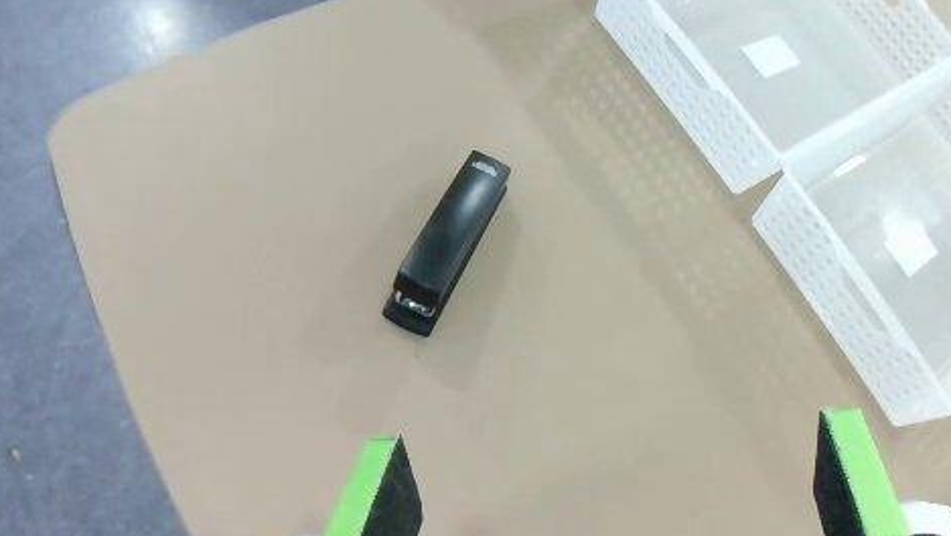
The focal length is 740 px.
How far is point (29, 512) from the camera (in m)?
1.018
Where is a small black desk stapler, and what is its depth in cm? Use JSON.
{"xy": [449, 244], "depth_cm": 41.9}
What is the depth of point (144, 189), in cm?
43.8
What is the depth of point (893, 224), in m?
0.577
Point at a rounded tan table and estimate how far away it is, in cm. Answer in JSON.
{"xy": [236, 248], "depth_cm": 44.0}
